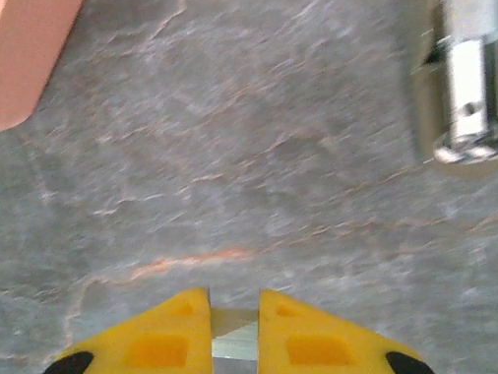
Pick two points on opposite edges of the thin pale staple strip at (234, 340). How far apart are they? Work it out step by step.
Real size ≈ 1.2 cm
Edge pixels: (234, 359), (235, 309)
Apparent size = √((235 - 234)² + (359 - 309)²) = 50 px
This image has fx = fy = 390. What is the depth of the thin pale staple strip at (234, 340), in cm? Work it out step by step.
Depth = focal length × real size / apparent size = 390 × 1.2 / 50 = 9.4 cm
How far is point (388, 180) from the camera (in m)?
0.134
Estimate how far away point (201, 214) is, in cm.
15.2
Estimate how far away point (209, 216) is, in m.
0.151
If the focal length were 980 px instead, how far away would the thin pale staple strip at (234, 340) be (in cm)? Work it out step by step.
Depth = focal length × real size / apparent size = 980 × 1.2 / 50 = 23.5 cm
